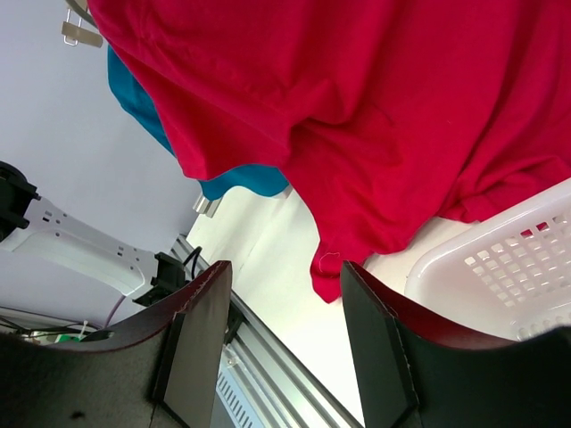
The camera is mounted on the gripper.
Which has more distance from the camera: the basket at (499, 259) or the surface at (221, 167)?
The surface at (221, 167).
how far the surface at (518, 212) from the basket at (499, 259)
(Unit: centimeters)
4.1 centimetres.
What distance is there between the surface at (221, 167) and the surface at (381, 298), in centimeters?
34.7 centimetres.
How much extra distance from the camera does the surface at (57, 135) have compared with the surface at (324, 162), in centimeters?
27.1 centimetres.
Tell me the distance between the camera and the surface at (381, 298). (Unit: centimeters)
9.6 centimetres.
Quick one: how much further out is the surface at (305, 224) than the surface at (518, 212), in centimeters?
32.4 centimetres.
